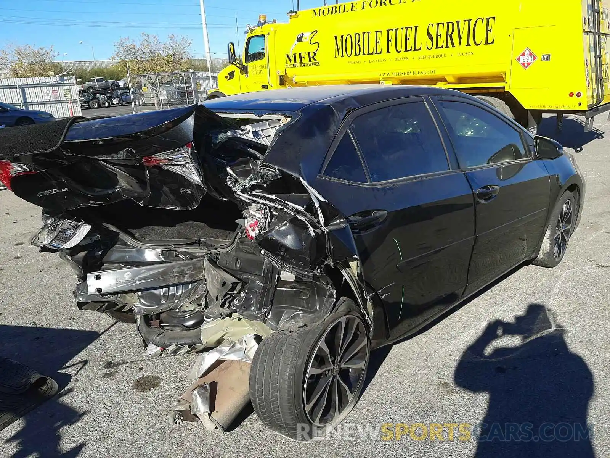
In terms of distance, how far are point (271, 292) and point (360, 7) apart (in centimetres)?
1066

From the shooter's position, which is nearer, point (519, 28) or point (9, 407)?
point (9, 407)

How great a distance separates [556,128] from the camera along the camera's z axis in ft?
46.0

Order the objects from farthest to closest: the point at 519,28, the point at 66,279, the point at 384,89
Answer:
the point at 519,28
the point at 66,279
the point at 384,89

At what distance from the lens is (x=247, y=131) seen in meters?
2.71

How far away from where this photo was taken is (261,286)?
105 inches

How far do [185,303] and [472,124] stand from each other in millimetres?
2398

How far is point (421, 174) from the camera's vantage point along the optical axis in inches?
118

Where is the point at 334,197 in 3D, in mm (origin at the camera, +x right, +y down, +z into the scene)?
(148, -162, 2492)

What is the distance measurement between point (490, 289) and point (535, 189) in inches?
37.3

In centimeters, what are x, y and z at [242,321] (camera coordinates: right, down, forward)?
(-39, 58, 305)

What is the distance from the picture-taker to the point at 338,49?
39.6 feet

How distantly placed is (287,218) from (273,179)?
203 millimetres

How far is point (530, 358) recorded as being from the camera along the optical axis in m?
3.27

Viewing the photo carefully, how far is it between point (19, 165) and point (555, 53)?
9.18m

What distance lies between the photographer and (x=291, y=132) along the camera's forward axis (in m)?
2.56

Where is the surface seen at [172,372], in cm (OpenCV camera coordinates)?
(-89, 97, 330)

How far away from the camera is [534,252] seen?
4363 millimetres

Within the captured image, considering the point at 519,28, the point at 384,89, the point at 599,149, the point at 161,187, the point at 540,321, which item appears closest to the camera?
the point at 161,187

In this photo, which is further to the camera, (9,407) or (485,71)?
(485,71)

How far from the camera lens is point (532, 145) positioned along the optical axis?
4.13 meters

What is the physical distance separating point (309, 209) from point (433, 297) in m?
1.22
